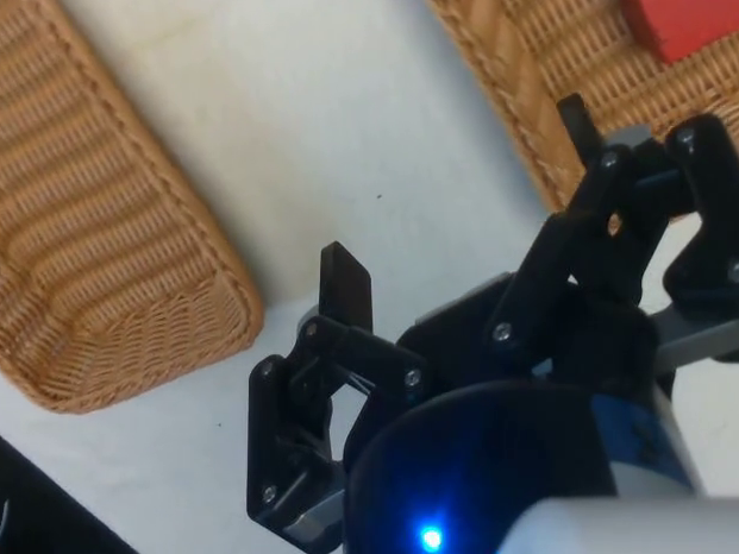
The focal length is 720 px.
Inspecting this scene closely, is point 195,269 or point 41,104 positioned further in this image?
point 195,269

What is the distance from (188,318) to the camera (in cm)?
51.4

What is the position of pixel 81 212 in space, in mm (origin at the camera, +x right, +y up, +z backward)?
(-196, 44, -497)

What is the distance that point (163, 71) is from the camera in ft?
1.487

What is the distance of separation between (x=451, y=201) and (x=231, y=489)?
0.339m

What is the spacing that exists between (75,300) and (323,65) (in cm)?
25.4

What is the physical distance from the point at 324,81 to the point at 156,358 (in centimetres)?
22.3

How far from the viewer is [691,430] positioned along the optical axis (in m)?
0.576

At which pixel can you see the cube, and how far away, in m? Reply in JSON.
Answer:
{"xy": [687, 18], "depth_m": 0.354}

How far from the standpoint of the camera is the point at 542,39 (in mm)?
416

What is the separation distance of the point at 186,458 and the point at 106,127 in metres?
0.302

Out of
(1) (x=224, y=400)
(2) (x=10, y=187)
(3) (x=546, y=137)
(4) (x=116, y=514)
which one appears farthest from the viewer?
(4) (x=116, y=514)

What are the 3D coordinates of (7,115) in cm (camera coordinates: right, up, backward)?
(-23.0, 10.2, -46.5)

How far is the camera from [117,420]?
0.611 metres

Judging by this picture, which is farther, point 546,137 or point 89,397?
point 89,397

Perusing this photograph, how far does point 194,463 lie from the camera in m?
0.631

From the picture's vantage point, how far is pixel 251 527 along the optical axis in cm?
66.9

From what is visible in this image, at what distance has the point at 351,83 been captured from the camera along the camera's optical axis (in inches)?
17.68

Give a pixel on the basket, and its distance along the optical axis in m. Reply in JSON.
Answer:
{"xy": [544, 63], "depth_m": 0.424}
